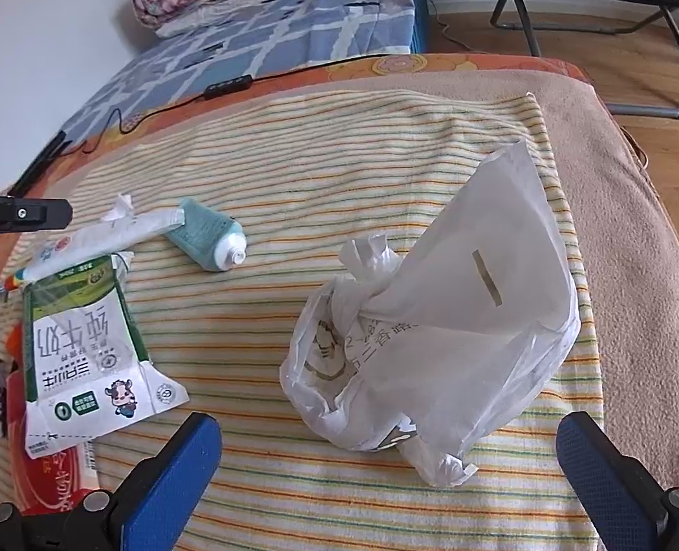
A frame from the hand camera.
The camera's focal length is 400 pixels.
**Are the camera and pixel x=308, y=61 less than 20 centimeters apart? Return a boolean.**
False

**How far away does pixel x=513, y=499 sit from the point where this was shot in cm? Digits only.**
12.9

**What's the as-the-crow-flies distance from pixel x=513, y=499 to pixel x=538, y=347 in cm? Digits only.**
7.8

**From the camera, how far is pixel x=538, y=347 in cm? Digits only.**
9.7

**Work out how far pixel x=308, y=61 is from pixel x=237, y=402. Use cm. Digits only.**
48.3

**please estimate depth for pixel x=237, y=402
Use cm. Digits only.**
18.7

